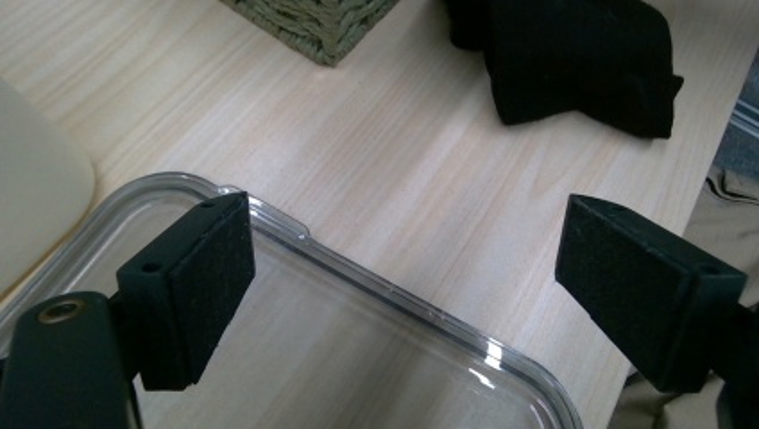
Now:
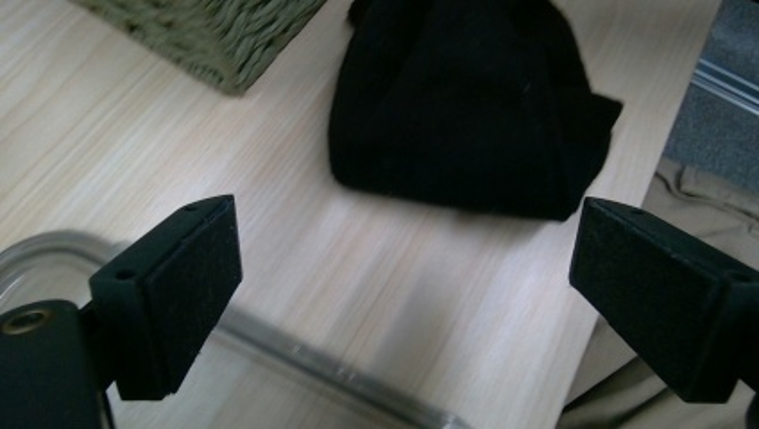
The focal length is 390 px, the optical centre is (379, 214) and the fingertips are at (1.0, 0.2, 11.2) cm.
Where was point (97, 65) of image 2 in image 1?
[202, 32]
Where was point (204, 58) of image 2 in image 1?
[311, 26]
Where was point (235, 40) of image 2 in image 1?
[343, 11]
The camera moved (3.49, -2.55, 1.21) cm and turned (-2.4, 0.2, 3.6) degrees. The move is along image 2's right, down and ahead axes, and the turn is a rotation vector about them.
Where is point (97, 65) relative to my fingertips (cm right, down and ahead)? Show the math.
In image 1: (202, 32)
Lens distortion: small
Without the rotation = (202, 32) rotated by (2.4, -0.2, -3.6) degrees = (185, 23)
Shift in x = 185 - 97 = 88 px
Pixels from centre = 185 - 379 = -194 px
Depth = (focal length × move right - pixels from centre × move ahead) / shift = (390 × 3.49 - (-194) × 1.21) / 88 = (1361.1 - (-234.74)) / 88 = 1595.84 / 88 = 18.1 cm
Right of the camera ≈ -13.2 cm
Down from the camera ≈ -7.1 cm
From the fingertips = (right, down, depth) - fingertips = (-13.2, -7.1, 18.1) - (1.0, 0.2, 11.2) = (-14.2, -7.3, 6.9) cm
Between the fingers? no
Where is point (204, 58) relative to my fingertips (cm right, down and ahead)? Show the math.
In image 1: (311, 26)
Lens distortion: small
Without the rotation = (311, 26) rotated by (2.4, -0.2, -3.6) degrees = (296, 10)
Shift in x = 296 - 204 = 92 px
Pixels from centre = 296 - 379 = -83 px
Depth = (focal length × move right - pixels from centre × move ahead) / shift = (390 × 3.49 - (-83) × 1.21) / 92 = (1361.1 - (-100.43)) / 92 = 1461.53 / 92 = 15.9 cm
Right of the camera ≈ -7.2 cm
Down from the camera ≈ -6.5 cm
From the fingertips = (right, down, depth) - fingertips = (-7.2, -6.5, 15.9) - (1.0, 0.2, 11.2) = (-8.2, -6.7, 4.7) cm
Between the fingers? no
